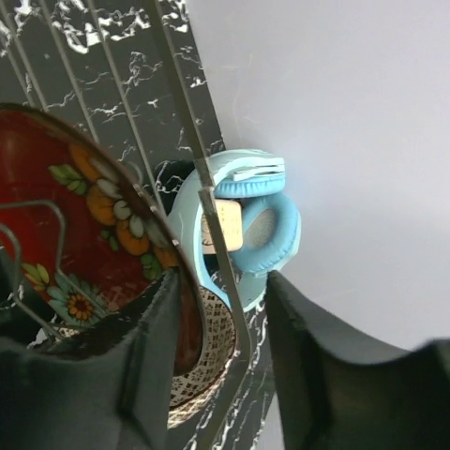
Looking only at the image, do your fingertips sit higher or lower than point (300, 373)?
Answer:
higher
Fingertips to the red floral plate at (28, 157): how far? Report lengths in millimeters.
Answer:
102
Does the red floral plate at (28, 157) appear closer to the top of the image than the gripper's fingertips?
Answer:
yes
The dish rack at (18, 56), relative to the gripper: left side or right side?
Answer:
left
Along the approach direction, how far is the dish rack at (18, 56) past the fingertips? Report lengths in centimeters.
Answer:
17.9
